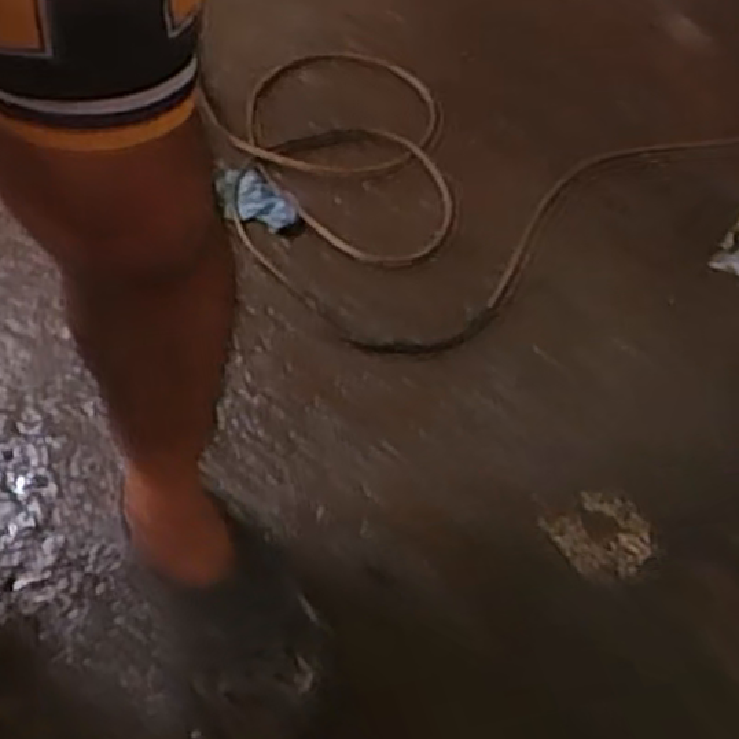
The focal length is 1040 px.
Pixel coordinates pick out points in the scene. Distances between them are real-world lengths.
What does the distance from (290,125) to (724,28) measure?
0.552m

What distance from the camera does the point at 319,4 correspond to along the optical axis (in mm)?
1519

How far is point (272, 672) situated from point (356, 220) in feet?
1.655

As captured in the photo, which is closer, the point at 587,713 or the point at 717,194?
the point at 587,713

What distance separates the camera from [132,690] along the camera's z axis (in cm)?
91.2

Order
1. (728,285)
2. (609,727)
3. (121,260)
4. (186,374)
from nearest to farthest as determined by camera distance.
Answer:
(121,260) → (186,374) → (609,727) → (728,285)

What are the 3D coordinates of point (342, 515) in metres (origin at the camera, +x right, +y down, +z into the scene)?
(-0.023, 0.134, 0.977)

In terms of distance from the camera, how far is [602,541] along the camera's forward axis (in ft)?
3.129

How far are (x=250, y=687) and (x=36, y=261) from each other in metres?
0.543

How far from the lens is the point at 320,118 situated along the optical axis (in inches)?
47.30

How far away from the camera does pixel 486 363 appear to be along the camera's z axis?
3.428ft

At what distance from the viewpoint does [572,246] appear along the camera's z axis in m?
1.109

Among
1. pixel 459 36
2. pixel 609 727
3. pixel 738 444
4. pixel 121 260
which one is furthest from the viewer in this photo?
pixel 459 36

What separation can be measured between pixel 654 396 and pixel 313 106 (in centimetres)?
51.2

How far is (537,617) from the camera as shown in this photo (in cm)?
94.1

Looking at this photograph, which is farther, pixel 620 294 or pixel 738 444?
pixel 620 294

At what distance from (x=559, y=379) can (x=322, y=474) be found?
0.256 m

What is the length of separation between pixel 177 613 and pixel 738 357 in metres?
0.588

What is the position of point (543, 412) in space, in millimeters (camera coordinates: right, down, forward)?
(171, 42, 1019)

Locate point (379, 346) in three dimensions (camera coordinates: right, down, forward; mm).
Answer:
(11, -24, 1066)

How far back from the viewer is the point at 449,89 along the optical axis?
4.322 feet

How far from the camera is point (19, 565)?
963 mm

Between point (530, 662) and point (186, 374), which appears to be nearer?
point (186, 374)
